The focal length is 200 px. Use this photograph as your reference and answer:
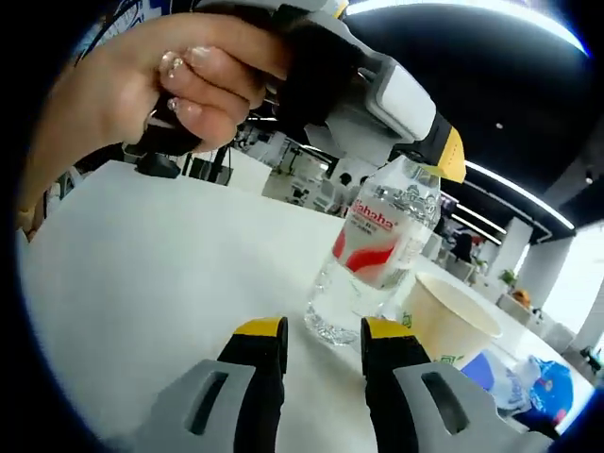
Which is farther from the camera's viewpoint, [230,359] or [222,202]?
[222,202]

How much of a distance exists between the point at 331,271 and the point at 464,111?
3431mm

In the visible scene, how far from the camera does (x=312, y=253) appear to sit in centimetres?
31.8

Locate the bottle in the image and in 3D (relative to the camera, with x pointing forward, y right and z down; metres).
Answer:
[362,260], at (0.114, 0.025, 0.018)

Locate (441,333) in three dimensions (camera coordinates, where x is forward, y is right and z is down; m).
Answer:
(0.073, 0.057, 0.049)

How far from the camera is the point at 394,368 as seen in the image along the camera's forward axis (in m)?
0.060

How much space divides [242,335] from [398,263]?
92 mm

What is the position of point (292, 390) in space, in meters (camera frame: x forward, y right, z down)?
(0.090, -0.017, 0.095)

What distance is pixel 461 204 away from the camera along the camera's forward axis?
433.8cm

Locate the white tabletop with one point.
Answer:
(142, 256)

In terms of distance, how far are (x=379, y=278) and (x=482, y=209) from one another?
5.686 meters

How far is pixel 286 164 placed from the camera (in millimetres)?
4891

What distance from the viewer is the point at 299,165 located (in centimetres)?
486.4

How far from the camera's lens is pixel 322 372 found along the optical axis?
4.43 inches

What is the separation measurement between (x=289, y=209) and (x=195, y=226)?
1.109 feet

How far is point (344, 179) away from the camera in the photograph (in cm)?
375.6

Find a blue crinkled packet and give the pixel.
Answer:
(552, 392)

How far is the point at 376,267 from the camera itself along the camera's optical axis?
111 mm

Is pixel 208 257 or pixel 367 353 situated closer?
pixel 367 353

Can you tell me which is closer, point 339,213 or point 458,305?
point 458,305
